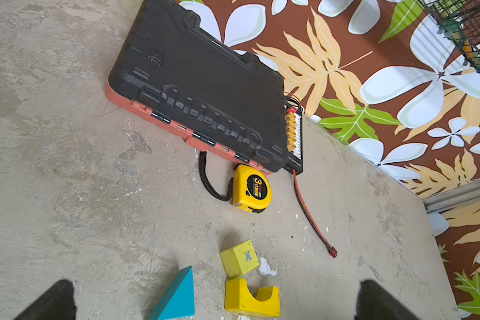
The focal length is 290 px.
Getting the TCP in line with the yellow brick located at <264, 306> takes 5.7 centimeters right and 21.3 centimeters down.
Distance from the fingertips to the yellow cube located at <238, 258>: 24.6 centimeters.
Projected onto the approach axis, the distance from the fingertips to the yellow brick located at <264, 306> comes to 14.3 centimeters.
